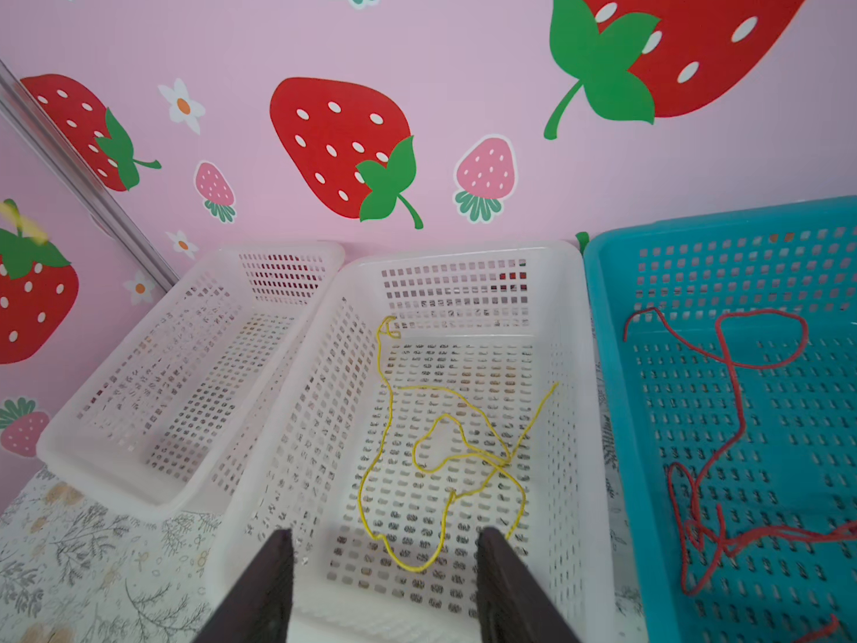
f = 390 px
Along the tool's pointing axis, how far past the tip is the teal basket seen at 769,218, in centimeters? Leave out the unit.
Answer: 26
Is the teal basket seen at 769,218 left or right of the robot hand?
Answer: right
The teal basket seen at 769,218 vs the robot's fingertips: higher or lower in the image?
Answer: higher
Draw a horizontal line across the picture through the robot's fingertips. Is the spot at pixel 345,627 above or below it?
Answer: below
